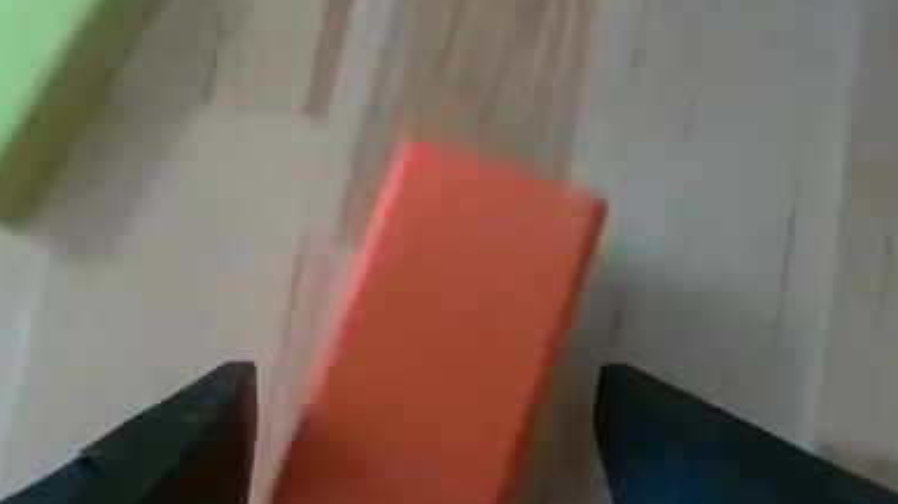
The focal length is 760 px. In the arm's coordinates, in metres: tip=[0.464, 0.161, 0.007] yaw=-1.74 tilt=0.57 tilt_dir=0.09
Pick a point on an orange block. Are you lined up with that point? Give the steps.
Orange block: pixel (409, 439)
Where the gripper would land: (440, 402)
Gap right in the picture ≈ -0.002 m
Gap up in the picture ≈ -0.005 m
Picture right, in the arm's axes = (cos(yaw), sin(yaw)) = (cos(-1.74), sin(-1.74)) = (-0.168, -0.986)
Picture up, in the arm's axes = (-sin(yaw), cos(yaw)) = (0.986, -0.168)
Move = gap right × picture right + gap up × picture up = -0.002 × (-0.168, -0.986) + (-0.005) × (0.986, -0.168) = (-0.005, 0.003) m
Target = tip + move = (0.464, 0.161) + (-0.005, 0.003) = (0.459, 0.164) m
Distance to move = √((-0.005)² + 0.003²) = 0.006 m
Lined up (within 0.02 m)? 0.006 < 0.02, so yes
